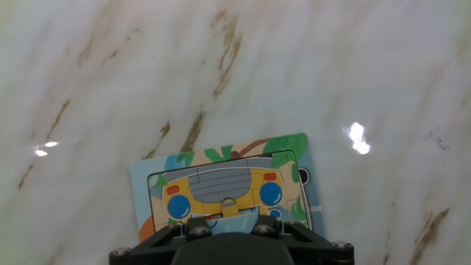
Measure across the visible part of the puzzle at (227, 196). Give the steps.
Physical span: about 14.5 cm
Opposite edges: (136, 211), (314, 183)
Apparent span = sqrt((314 - 136)^2 + (211 - 183)^2) = 180 px
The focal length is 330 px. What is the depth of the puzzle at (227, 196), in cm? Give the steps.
Depth = focal length * physical span / apparent span = 330 * 14.5 / 180 = 26.6 cm
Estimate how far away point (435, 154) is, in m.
0.28
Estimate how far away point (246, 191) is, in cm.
26.9
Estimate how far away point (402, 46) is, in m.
0.28
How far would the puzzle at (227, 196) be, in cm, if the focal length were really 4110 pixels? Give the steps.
Depth = focal length * physical span / apparent span = 4110 * 14.5 / 180 = 331.1 cm
